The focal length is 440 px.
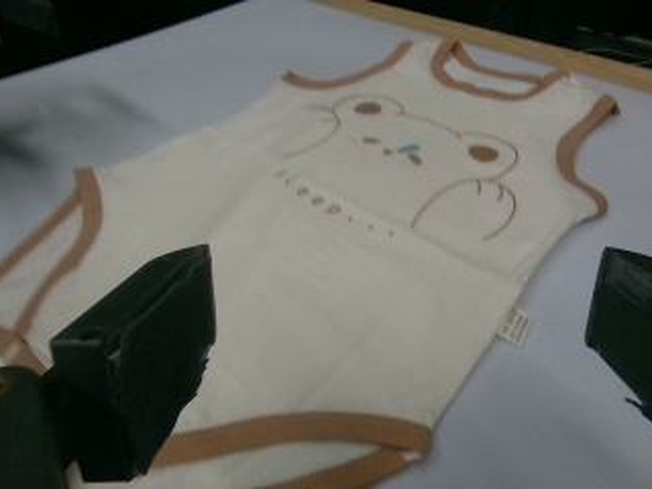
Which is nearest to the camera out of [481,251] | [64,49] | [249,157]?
[481,251]

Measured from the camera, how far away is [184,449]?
0.601 feet

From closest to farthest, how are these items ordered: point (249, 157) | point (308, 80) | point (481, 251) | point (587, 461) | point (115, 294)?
point (115, 294) → point (587, 461) → point (481, 251) → point (249, 157) → point (308, 80)

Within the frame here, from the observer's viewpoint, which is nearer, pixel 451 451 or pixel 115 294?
pixel 115 294

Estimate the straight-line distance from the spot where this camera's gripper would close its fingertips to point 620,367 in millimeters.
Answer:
53

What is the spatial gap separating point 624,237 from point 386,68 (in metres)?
0.271

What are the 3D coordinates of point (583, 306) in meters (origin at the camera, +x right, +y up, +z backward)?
(0.126, -0.030, -0.208)

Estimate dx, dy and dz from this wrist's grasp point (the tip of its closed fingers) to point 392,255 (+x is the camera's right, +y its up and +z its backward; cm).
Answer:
(2.1, 0.0, -13.5)

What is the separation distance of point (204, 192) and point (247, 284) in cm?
9.5

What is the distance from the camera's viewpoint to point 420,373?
0.638 feet

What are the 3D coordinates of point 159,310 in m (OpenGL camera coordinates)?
(-0.026, -0.011, -0.073)

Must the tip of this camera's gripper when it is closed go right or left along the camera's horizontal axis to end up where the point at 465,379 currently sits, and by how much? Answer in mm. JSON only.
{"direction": "right", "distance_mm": 45}

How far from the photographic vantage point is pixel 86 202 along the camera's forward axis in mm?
313

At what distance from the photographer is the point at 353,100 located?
382 mm

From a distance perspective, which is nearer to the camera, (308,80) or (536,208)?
(536,208)

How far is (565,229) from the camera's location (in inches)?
9.59

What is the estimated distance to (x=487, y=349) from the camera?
198 millimetres

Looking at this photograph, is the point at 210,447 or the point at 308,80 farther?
the point at 308,80

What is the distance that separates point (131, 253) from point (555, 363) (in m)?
0.237

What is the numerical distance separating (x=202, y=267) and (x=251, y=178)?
233 mm

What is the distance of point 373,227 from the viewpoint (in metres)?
0.264

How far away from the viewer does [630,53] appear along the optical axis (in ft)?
5.892

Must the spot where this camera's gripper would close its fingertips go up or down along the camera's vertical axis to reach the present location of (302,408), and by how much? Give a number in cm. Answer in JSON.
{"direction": "down", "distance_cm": 6.4}

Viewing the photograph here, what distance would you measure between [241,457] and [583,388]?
14.5 centimetres

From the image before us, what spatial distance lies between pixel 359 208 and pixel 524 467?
16.7 cm

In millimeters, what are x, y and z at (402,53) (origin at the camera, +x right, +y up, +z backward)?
(76, 189, -433)

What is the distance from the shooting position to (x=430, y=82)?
0.393m
